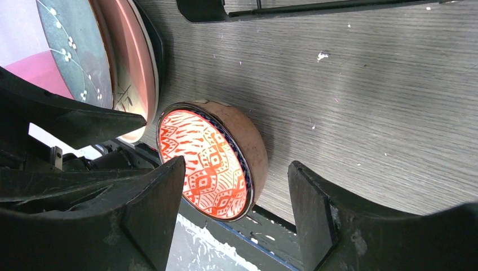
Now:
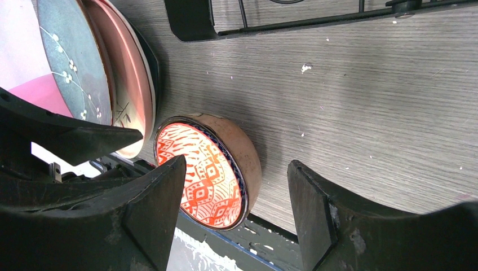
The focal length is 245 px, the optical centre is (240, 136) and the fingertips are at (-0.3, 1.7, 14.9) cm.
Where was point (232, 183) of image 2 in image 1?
[236, 173]
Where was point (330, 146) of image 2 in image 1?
[342, 141]
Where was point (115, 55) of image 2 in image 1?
[116, 33]
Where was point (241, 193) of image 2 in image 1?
[247, 186]
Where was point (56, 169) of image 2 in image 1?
[57, 153]
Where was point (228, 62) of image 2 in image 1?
[237, 46]
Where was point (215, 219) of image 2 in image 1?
[218, 210]
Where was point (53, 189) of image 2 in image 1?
[40, 179]
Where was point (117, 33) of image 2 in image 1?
[118, 9]
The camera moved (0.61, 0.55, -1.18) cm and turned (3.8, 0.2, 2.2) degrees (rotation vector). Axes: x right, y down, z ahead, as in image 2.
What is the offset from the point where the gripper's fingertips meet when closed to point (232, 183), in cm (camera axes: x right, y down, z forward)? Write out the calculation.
Match in image 1: (236, 173)
Lens distortion: small, but there's too little parallax to triangulate reliably
Estimated depth: about 22.0 cm
Right of the camera = (x - centre x) * depth / focal length = (232 - 240) * 22.0 / 245 = -0.7 cm
Down from the camera = (y - centre y) * depth / focal length = (183 - 136) * 22.0 / 245 = 4.2 cm
From the fingertips = (right, down, depth) - fingertips = (-0.7, 4.2, 22.0) - (-0.3, 1.7, 14.9) = (-0.4, 2.5, 7.1) cm
Would the fingertips close on that exact spot? no
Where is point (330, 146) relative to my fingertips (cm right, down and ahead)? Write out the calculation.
Match in image 1: (342, 141)
Lens distortion: small
Without the rotation = (342, 141) rotated by (-3.8, -0.2, -2.2) degrees = (342, 153)
Parallax in x = 342 - 330 = 12 px
Pixels from centre = 342 - 240 = 102 px
Depth = (focal length * move right - pixels from centre * move ahead) / parallax = (245 * 0.61 - 102 * (-1.18)) / 12 = (149.45 - (-120.36)) / 12 = 269.81 / 12 = 22.5 cm
Right of the camera = (x - centre x) * depth / focal length = (330 - 240) * 22.5 / 245 = 8.3 cm
Down from the camera = (y - centre y) * depth / focal length = (146 - 136) * 22.5 / 245 = 0.9 cm
From the fingertips = (right, down, depth) - fingertips = (8.3, 0.9, 22.5) - (-0.3, 1.7, 14.9) = (8.6, -0.8, 7.6) cm
Would the fingertips close on that exact spot? no
